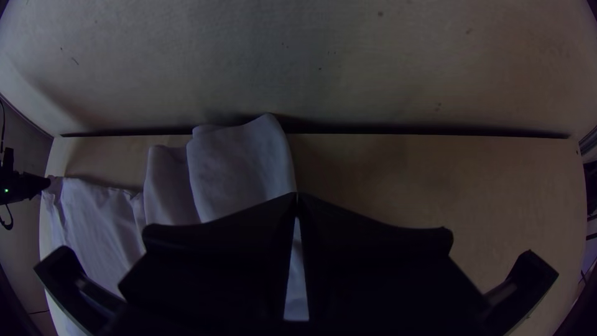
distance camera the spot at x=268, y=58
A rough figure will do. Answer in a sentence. It's 12 cm away.
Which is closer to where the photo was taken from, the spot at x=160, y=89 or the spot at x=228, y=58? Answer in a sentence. The spot at x=228, y=58 is closer.
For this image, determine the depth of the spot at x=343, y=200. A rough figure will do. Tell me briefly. 14 cm or so.
